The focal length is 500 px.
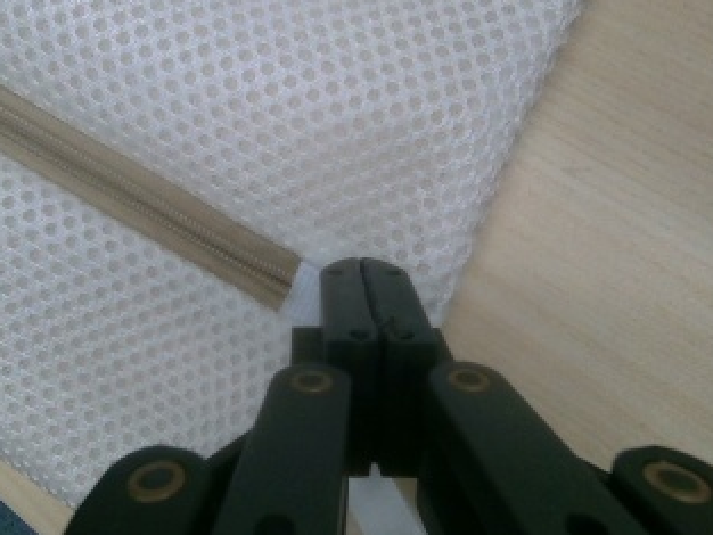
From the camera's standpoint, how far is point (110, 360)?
0.11 metres

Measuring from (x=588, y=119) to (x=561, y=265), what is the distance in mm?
33

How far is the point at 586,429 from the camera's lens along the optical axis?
0.11 m

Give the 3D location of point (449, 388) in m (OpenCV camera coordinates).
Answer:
(0.012, 0.016, 0.065)

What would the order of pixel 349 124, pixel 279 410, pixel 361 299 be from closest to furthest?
pixel 279 410 < pixel 361 299 < pixel 349 124

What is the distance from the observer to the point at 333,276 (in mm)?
89

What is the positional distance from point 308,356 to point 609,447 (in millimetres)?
74

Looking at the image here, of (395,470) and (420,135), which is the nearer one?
(395,470)

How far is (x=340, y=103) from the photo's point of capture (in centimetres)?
10.9

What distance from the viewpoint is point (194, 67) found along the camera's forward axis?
0.378ft

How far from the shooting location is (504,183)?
11.4 cm

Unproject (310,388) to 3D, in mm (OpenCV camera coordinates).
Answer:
(-6, 16, 65)

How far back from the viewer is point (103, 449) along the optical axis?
0.10 meters

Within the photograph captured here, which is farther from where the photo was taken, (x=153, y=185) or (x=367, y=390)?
(x=153, y=185)

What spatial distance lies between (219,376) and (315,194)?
1.74 inches

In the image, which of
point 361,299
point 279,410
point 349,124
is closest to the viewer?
point 279,410

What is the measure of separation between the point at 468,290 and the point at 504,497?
0.07 meters

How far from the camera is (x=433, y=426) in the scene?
0.07 m

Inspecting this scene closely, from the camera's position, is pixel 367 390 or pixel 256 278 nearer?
pixel 367 390

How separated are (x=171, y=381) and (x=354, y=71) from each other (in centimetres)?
8.0

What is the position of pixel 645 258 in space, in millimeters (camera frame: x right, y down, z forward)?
(62, -2, 111)

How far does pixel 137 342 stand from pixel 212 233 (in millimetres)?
32

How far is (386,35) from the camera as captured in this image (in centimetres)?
11.4
